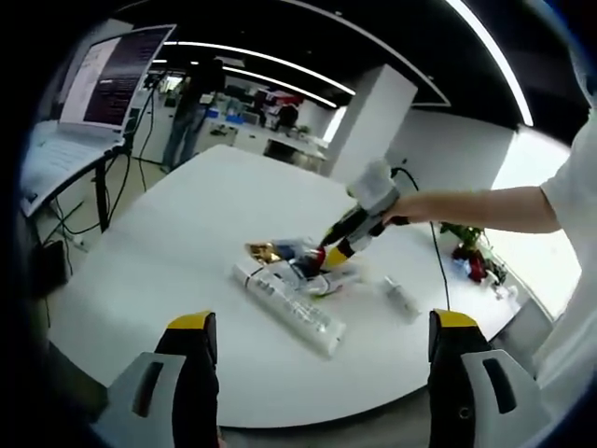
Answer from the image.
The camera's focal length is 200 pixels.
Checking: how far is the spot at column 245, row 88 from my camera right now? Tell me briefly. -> 158.8 inches.
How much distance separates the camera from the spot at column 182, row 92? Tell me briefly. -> Around 54.0 inches.
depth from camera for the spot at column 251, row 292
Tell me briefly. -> Looks like 10.7 inches.
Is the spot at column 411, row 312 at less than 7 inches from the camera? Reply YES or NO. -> NO
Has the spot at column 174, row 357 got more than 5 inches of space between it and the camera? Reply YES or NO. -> NO
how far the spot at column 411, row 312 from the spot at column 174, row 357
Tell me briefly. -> Best guess: 16.3 inches.
